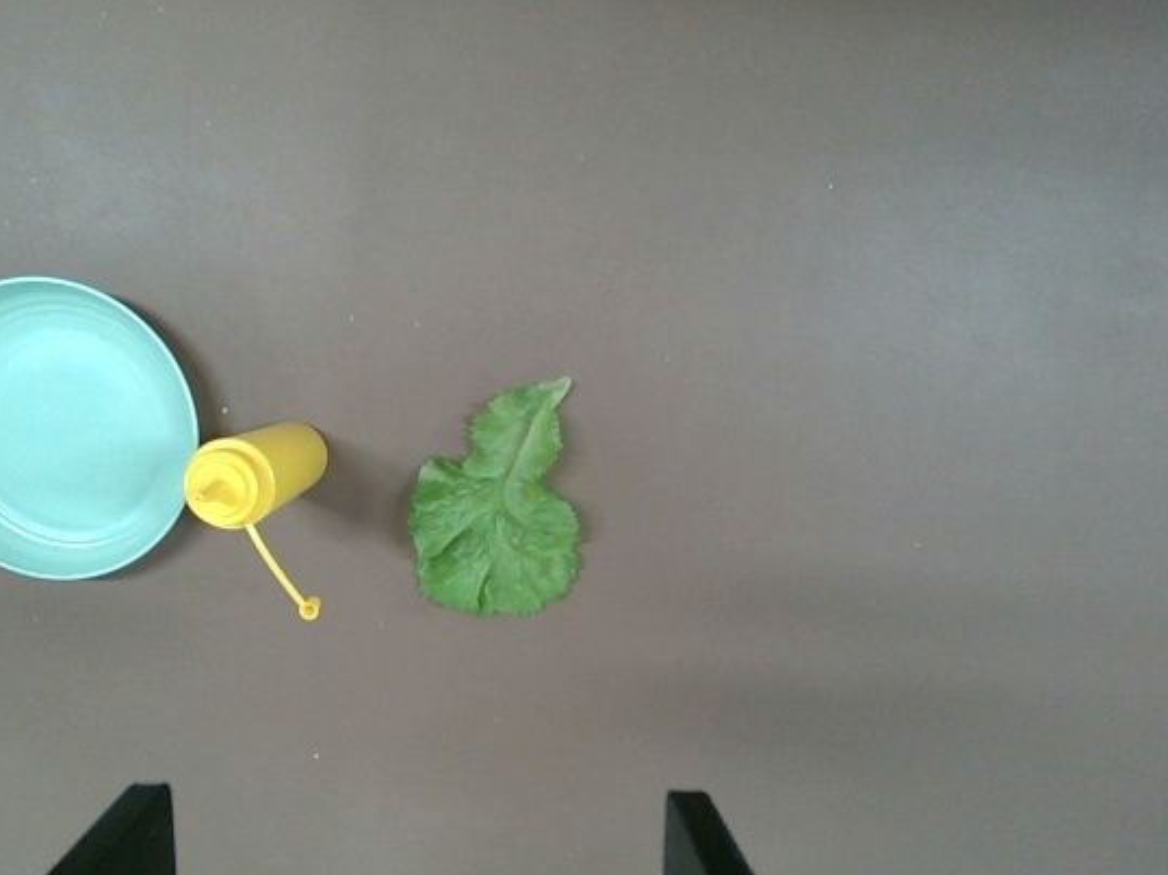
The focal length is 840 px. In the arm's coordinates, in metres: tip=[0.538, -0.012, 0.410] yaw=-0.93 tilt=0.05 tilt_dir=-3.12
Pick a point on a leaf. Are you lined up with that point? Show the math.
Leaf: at (492, 533)
Going straight down, the gripper lands at: (478, 498)
Gap right in the image ≈ 0.009 m
Gap up in the image ≈ -0.024 m
Image right, in the arm's axes = (cos(yaw), sin(yaw)) = (cos(-0.93), sin(-0.93)) = (0.598, -0.802)
Image up, in the arm's axes = (-sin(yaw), cos(yaw)) = (0.802, 0.598)
Move = gap right · image right + gap up · image up = 0.009 · (0.598, -0.802) + (-0.024) · (0.802, 0.598) = (-0.014, -0.022) m
New position = tip + move = (0.538, -0.012) + (-0.014, -0.022) = (0.524, -0.034) m
Length of the move = √((-0.014)² + (-0.022)²) = 0.026 m
Lined up (within 0.02 m)? 0.026 ≥ 0.02, so no
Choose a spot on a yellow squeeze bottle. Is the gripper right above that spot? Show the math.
Yellow squeeze bottle: at (243, 477)
Going straight down, the gripper lands at: (478, 498)
Gap right in the image ≈ -0.113 m
Gap up in the image ≈ 0.033 m
Image right, in the arm's axes = (cos(yaw), sin(yaw)) = (cos(-0.93), sin(-0.93)) = (0.598, -0.802)
Image up, in the arm's axes = (-sin(yaw), cos(yaw)) = (0.802, 0.598)
Move = gap right · image right + gap up · image up = -0.113 · (0.598, -0.802) + 0.033 · (0.802, 0.598) = (-0.041, 0.110) m
New position = tip + move = (0.538, -0.012) + (-0.041, 0.110) = (0.497, 0.098) m
Length of the move = √((-0.041)² + 0.110²) = 0.117 m
Lined up (within 0.02 m)? 0.117 ≥ 0.02, so no
